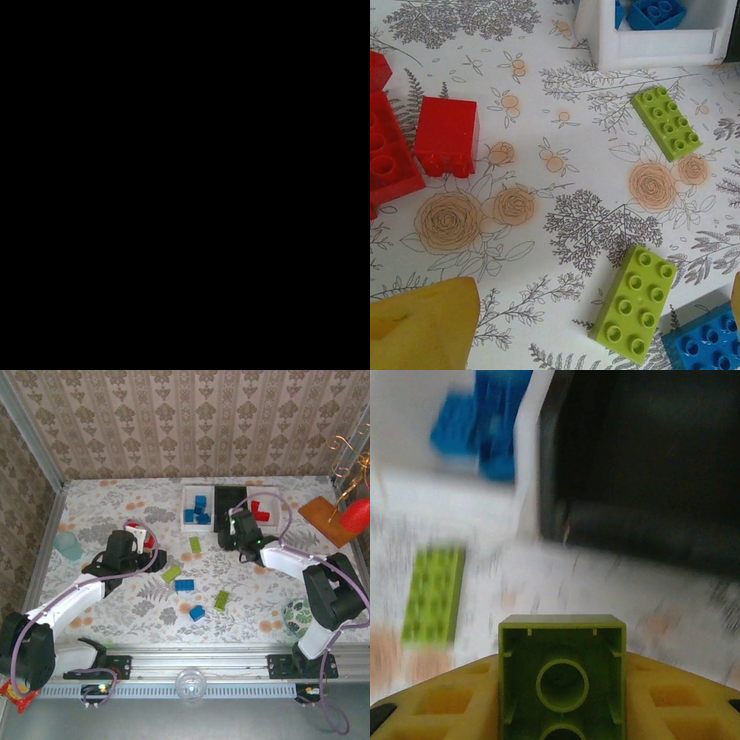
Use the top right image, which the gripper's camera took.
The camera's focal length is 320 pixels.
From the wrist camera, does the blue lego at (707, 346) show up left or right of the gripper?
right
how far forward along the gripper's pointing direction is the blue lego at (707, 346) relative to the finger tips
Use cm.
roughly 6.2 cm
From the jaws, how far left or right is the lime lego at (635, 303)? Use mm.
20 mm to the right
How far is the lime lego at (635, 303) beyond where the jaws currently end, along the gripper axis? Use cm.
roughly 7.2 cm
